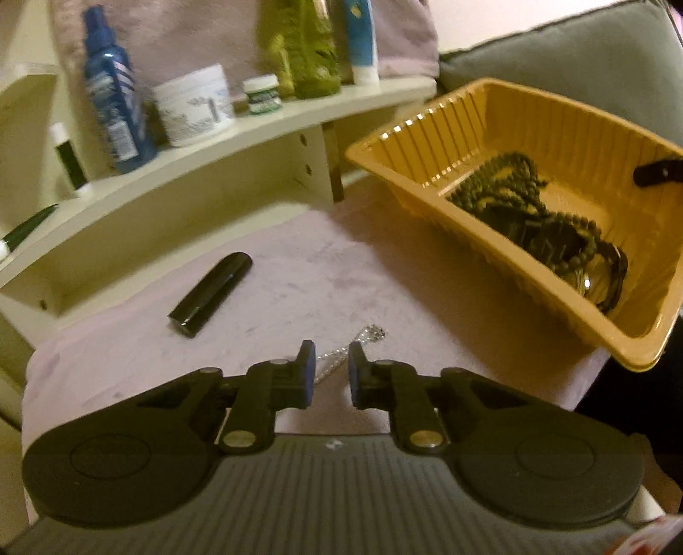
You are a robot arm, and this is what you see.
- camera-to-point at (106, 84) minus camera-to-point at (380, 398)? No need to be exact.
- It's 67 millimetres deeper.
- Give me the depth of the point at (193, 255). No need to be exact.
- Close to 282 millimetres.
- So how far is the point at (290, 78) from the point at (395, 100)? No need to be exact.
- It's about 102 millimetres.
- If you measured straight from the point at (139, 253) to the point at (344, 15) with a ruler, what would you get? No need to be exact.
- Roughly 333 millimetres.
